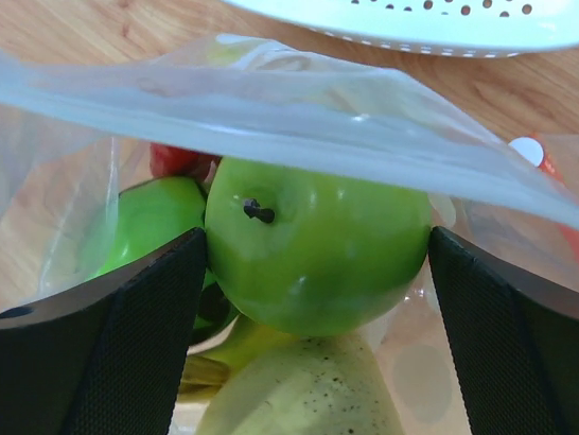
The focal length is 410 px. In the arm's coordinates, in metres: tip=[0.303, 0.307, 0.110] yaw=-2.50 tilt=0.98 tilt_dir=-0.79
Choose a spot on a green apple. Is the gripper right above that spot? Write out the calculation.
Green apple: at (316, 253)
Spot straight below the gripper: (318, 243)
Offset right in the image ≈ 0.005 m
Offset up in the image ≈ -0.001 m
Image right, in the arm's axes = (cos(yaw), sin(yaw)) = (cos(-2.50), sin(-2.50)) = (-0.801, -0.598)
Image up, in the arm's axes = (-sin(yaw), cos(yaw)) = (0.598, -0.801)
Move = offset right × image right + offset up × image up = 0.005 × (-0.801, -0.598) + (-0.001) × (0.598, -0.801) = (-0.005, -0.002) m
New position = tip + move = (0.303, 0.307) + (-0.005, -0.002) = (0.298, 0.305) m
Distance to move = √((-0.005)² + (-0.002)²) = 0.005 m
Lined up (within 0.02 m)? 0.005 < 0.02, so yes
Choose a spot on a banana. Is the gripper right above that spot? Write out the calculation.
Banana: at (225, 353)
Spot straight below the gripper: (318, 243)
Offset right in the image ≈ -0.037 m
Offset up in the image ≈ -0.041 m
Image right, in the arm's axes = (cos(yaw), sin(yaw)) = (cos(-2.50), sin(-2.50)) = (-0.801, -0.598)
Image up, in the arm's axes = (-sin(yaw), cos(yaw)) = (0.598, -0.801)
Move = offset right × image right + offset up × image up = -0.037 × (-0.801, -0.598) + (-0.041) × (0.598, -0.801) = (0.005, 0.055) m
New position = tip + move = (0.303, 0.307) + (0.005, 0.055) = (0.308, 0.362) m
Distance to move = √(0.005² + 0.055²) = 0.055 m
Lined up (within 0.02 m)? 0.055 ≥ 0.02, so no
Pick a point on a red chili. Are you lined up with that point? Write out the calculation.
Red chili: at (175, 159)
Spot straight below the gripper: (318, 243)
Offset right in the image ≈ -0.074 m
Offset up in the image ≈ 0.038 m
Image right, in the arm's axes = (cos(yaw), sin(yaw)) = (cos(-2.50), sin(-2.50)) = (-0.801, -0.598)
Image up, in the arm's axes = (-sin(yaw), cos(yaw)) = (0.598, -0.801)
Move = offset right × image right + offset up × image up = -0.074 × (-0.801, -0.598) + 0.038 × (0.598, -0.801) = (0.082, 0.014) m
New position = tip + move = (0.303, 0.307) + (0.082, 0.014) = (0.385, 0.321) m
Distance to move = √(0.082² + 0.014²) = 0.083 m
Lined up (within 0.02 m)? 0.083 ≥ 0.02, so no
